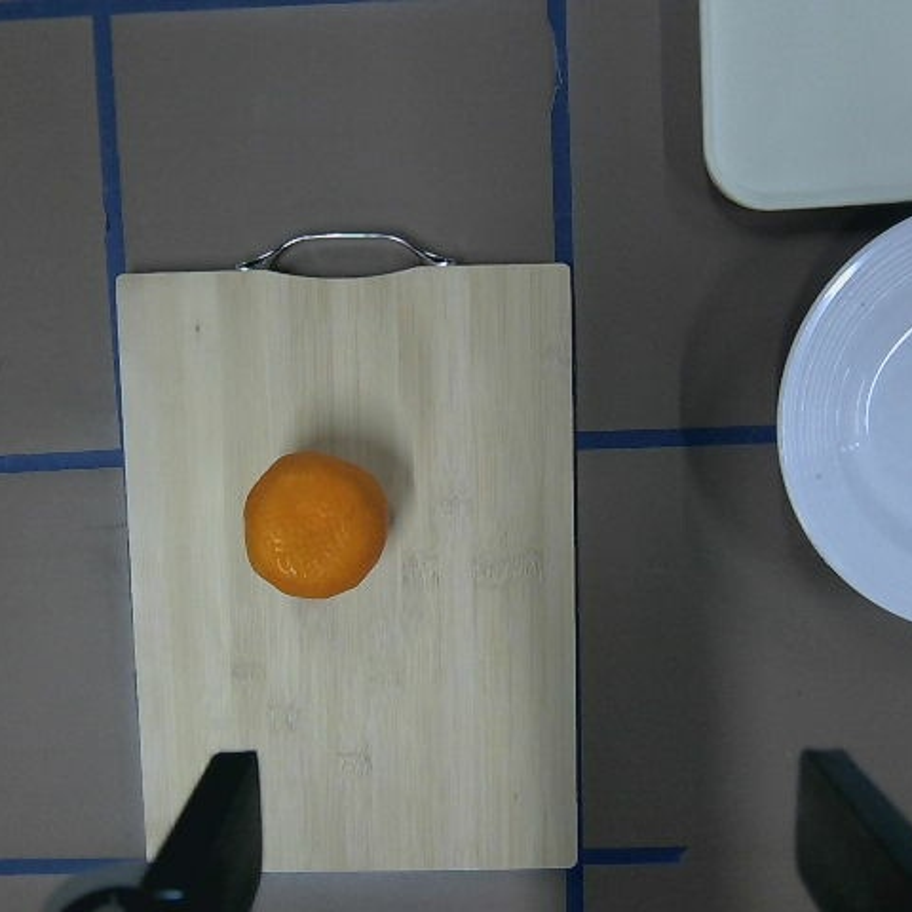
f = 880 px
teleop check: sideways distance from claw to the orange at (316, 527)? Left: 7.8 centimetres.
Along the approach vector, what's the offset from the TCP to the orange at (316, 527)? ~25.1 centimetres.
